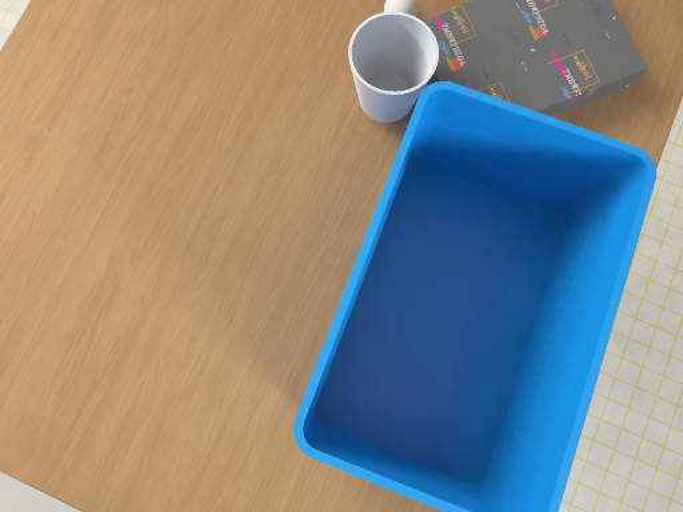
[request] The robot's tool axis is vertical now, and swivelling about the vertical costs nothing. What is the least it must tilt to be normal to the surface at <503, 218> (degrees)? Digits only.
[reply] 0
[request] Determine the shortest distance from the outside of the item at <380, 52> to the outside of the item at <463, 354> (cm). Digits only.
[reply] 3.7
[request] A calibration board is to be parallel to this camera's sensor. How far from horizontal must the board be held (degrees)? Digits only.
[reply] 11
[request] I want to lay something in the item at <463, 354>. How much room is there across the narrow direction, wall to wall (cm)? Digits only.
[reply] 18.9
